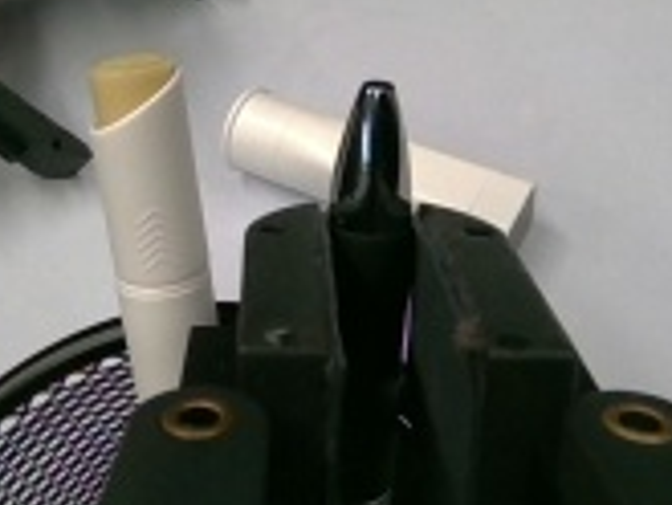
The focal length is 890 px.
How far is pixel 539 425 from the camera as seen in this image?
0.244ft

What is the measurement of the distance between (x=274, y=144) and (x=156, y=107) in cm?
16.0

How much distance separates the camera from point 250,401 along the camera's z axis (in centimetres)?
7.2

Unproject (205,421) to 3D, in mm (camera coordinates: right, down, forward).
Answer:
(-11, 14, 72)

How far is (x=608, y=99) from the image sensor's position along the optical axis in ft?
0.892

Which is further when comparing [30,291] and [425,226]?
[30,291]

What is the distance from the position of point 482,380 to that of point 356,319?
0.025 metres

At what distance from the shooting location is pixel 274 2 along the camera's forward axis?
12.65 inches

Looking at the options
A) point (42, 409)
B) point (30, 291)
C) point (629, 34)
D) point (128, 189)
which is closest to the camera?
point (128, 189)

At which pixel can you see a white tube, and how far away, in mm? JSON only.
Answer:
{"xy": [152, 213], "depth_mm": 92}

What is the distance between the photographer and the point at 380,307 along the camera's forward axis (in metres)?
0.096

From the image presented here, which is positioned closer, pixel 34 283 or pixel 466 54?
pixel 34 283

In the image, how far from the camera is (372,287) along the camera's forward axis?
95 mm

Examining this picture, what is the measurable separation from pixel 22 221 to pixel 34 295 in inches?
1.17

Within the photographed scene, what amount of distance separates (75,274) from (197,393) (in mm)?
202

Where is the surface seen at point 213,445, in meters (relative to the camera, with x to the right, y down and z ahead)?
(-0.009, 0.014, 0.067)

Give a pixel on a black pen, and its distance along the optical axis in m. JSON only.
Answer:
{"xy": [364, 254], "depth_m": 0.094}

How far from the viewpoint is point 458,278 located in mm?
87

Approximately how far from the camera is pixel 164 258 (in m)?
0.091
